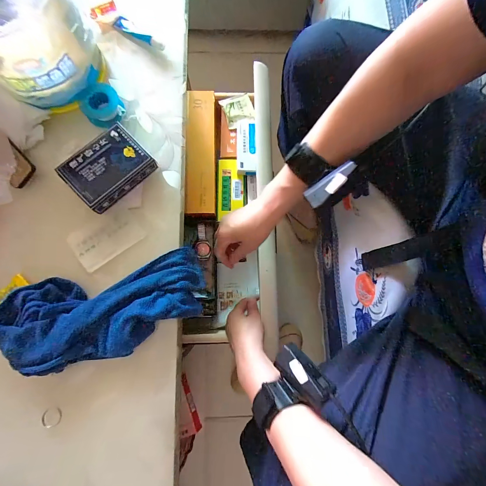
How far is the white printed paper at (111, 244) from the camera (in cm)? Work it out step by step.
Endpoints: (75, 257), (140, 218)
True size: about 9.9 cm
Apparent size = sqrt((140 - 75)^2 + (257 - 218)^2) = 76 px
Focal length: about 260 px
Depth = focal length * true size / apparent size = 260 * 9.9 / 76 = 33.9 cm
